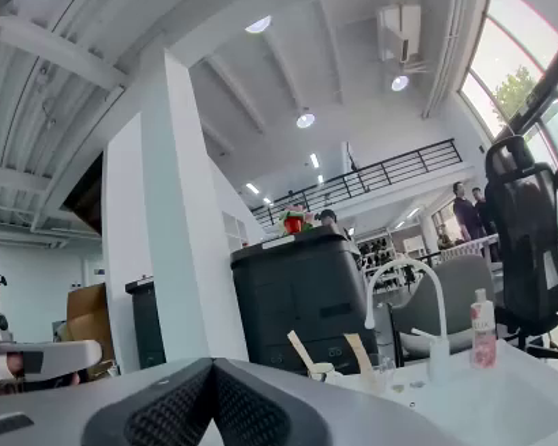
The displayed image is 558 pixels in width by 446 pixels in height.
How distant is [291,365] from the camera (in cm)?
71.7

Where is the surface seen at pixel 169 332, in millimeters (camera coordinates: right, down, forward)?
(-363, 377, 567)

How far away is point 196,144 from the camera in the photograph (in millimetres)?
905

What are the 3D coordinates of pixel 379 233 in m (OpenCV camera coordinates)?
(3.160, 0.257, 6.537)

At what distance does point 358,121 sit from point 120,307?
6670 millimetres

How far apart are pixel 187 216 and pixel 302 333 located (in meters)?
0.622

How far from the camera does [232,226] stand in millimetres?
2652

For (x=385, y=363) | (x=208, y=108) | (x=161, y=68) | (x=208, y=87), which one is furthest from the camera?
(x=208, y=108)

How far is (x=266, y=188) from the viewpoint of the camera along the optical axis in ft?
22.698

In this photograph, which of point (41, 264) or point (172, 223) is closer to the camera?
point (172, 223)

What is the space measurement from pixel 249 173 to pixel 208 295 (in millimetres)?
6182

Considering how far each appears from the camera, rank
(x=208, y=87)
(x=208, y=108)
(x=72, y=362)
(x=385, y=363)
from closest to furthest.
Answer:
1. (x=72, y=362)
2. (x=385, y=363)
3. (x=208, y=87)
4. (x=208, y=108)

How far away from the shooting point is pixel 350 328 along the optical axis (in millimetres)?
728

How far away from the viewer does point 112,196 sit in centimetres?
130.8

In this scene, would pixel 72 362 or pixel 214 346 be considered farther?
pixel 214 346

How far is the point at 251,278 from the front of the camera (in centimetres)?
85.4

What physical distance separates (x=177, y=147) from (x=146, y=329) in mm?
1019

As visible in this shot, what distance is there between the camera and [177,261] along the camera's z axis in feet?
2.015

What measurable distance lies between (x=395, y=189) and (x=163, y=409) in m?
6.435

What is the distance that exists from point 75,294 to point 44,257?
2.993 m

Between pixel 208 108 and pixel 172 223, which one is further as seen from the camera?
pixel 208 108

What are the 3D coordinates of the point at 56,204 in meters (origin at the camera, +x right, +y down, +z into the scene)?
(-2.787, -0.377, 1.667)

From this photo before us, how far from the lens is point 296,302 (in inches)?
30.86
